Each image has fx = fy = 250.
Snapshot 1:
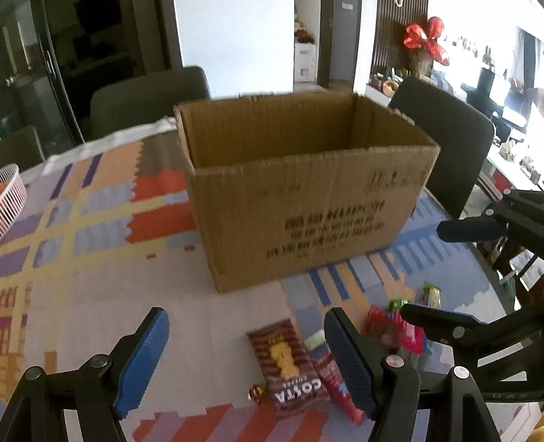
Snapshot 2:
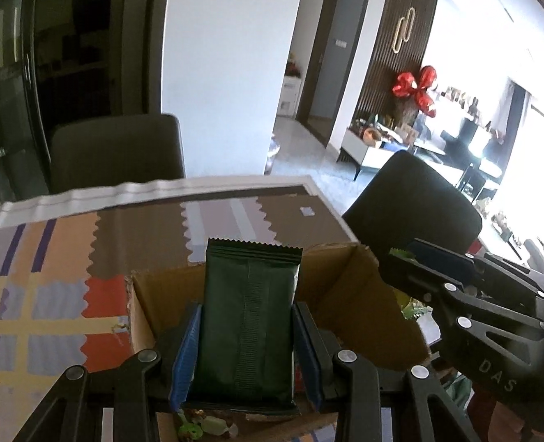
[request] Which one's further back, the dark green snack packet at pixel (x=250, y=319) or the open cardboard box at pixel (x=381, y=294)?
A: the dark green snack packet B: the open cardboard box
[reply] B
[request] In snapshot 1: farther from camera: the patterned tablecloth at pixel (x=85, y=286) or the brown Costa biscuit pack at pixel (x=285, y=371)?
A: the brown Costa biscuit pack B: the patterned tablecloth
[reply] B
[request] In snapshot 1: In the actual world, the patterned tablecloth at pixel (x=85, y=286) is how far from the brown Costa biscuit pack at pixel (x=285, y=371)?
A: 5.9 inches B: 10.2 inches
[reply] B
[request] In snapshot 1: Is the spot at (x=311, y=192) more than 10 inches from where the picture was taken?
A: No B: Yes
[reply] A
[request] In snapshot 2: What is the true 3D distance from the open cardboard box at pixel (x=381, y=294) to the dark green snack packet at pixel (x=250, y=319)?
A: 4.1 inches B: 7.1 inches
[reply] B
